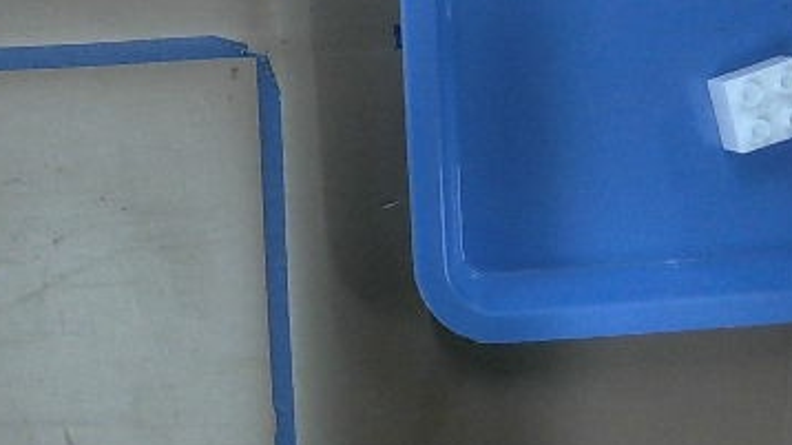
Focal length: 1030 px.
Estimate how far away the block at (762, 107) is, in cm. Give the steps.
True size: about 3.4 cm
Endpoints: (752, 65), (771, 142)
Size in the image = sqrt((771 - 752)^2 + (142 - 65)^2) = 79 px
Distance from the camera = focal length * true size / size in the image = 1030 * 3.4 / 79 = 44.3 cm
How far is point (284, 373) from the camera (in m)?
0.484
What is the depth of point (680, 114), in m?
0.451
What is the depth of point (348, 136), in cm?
45.7
